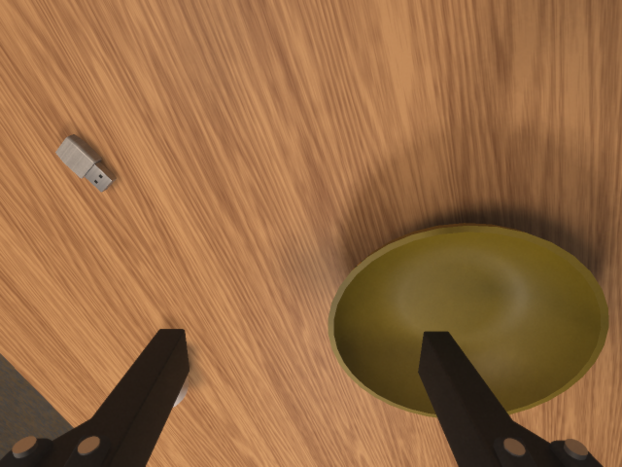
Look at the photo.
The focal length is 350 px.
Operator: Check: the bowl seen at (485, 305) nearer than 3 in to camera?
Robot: nope
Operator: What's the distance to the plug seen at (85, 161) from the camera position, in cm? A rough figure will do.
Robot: ~19 cm
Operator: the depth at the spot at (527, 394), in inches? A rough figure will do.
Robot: ~7 in
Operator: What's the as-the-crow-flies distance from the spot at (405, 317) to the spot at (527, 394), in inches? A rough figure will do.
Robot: ~3 in
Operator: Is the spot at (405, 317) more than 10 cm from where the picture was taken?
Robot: yep
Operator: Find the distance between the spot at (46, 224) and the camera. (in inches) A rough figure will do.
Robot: ~9 in
